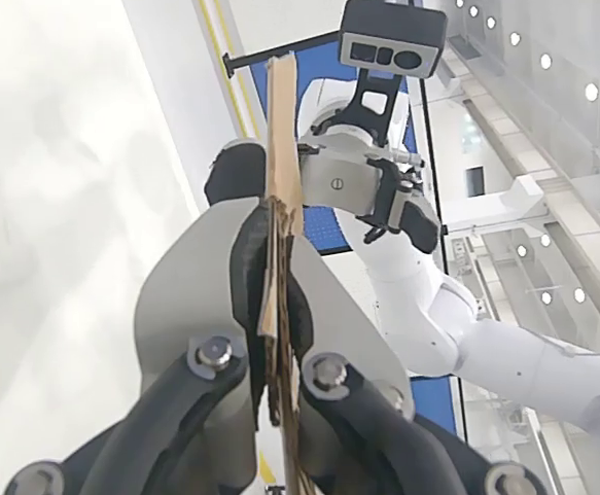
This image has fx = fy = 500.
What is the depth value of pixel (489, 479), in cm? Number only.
7.3

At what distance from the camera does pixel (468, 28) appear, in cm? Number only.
699.6

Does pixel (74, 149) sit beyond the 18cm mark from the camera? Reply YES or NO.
YES

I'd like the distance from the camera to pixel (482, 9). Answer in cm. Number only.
682.4

